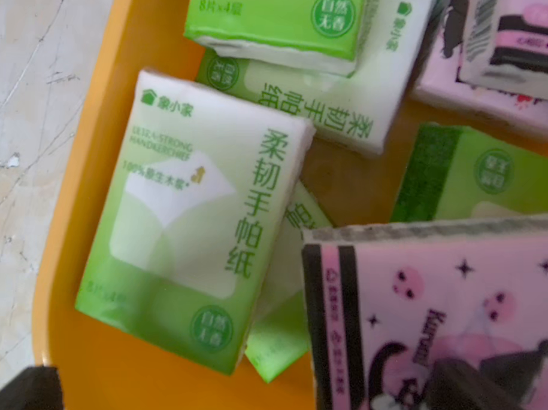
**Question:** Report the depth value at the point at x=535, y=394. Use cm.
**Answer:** The camera is 10.1 cm from the point at x=535, y=394.

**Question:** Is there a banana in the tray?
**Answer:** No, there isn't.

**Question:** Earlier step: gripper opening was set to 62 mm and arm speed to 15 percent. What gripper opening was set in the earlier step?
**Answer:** The gripper opening was set to 62 mm.

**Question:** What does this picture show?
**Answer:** It shows green-and-white and pink-and-black tissue packs in an orange tray, seen from a gripper's camera.

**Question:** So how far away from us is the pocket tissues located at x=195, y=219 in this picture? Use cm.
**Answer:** I'd say 11.9 cm.

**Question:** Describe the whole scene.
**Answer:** An orange tray sits on a pale, marble-patterned surface and holds several small packs of tissues. Some packs are green and white with Chinese writing, while others are pink and black with cartoon designs. Dark gripper tips show at the bottom edge of the photo, with one in front of a pink pack.

